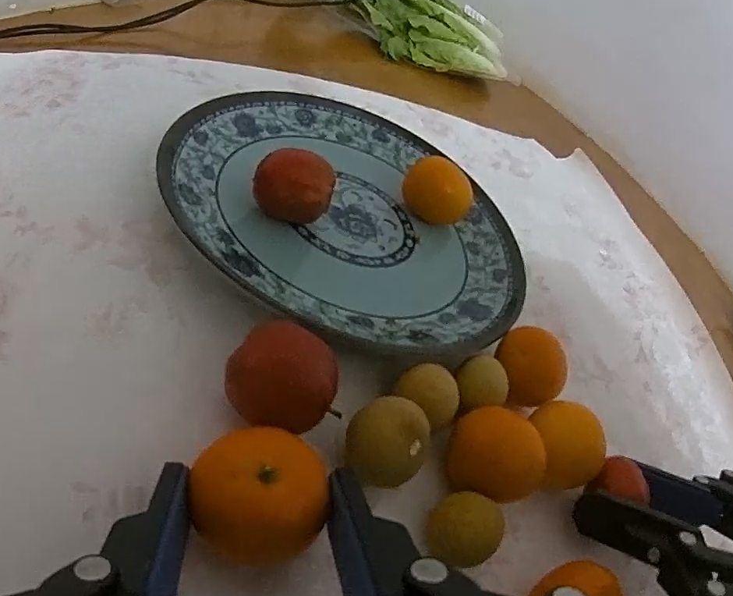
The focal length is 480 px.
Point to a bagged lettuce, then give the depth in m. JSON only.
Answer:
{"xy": [431, 30], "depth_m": 0.471}

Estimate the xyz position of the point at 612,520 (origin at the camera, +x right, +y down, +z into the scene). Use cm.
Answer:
(9.6, 7.6, 14.8)

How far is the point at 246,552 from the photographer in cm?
9.7

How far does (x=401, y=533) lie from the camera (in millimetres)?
90

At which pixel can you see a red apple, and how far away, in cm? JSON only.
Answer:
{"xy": [295, 186], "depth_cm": 18.2}

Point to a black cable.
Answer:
(41,30)

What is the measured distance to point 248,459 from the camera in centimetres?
10.2

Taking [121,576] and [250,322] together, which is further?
[250,322]

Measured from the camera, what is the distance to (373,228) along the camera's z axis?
22.2cm

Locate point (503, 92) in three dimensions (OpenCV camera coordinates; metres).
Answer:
(0.187, -0.263, 0.564)

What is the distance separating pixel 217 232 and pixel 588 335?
0.205 meters

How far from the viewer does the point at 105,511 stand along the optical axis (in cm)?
10.2

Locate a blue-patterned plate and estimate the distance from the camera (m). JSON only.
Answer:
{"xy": [197, 214], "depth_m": 0.173}

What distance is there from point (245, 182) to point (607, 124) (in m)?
0.621

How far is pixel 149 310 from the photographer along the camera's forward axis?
0.148m

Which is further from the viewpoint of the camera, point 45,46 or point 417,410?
point 45,46

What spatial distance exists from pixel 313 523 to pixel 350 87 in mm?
324

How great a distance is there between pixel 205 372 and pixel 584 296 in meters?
0.235

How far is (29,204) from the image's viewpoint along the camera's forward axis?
0.511 feet

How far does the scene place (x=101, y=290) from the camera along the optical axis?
14.5cm

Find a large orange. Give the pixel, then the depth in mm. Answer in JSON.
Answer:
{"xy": [260, 510], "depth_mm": 96}

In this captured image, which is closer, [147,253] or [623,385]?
[147,253]
